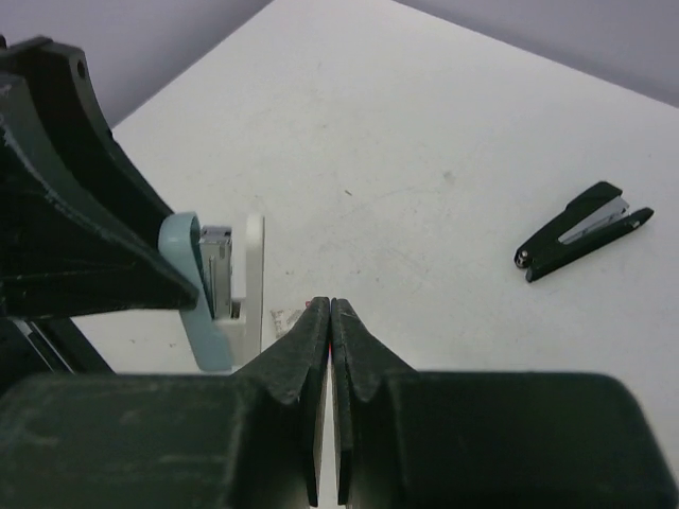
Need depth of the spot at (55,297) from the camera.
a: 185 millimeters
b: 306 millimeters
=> a: 185 millimeters
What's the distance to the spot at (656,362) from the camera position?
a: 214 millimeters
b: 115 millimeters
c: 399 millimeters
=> c: 399 millimeters
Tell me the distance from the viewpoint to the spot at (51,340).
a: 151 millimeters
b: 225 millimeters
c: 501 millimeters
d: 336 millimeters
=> c: 501 millimeters
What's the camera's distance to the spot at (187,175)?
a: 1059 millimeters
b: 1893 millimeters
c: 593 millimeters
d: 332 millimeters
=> c: 593 millimeters
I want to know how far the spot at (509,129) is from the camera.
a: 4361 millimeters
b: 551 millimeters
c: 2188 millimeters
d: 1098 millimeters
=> b: 551 millimeters
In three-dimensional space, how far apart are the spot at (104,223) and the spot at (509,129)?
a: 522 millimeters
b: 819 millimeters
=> a: 522 millimeters
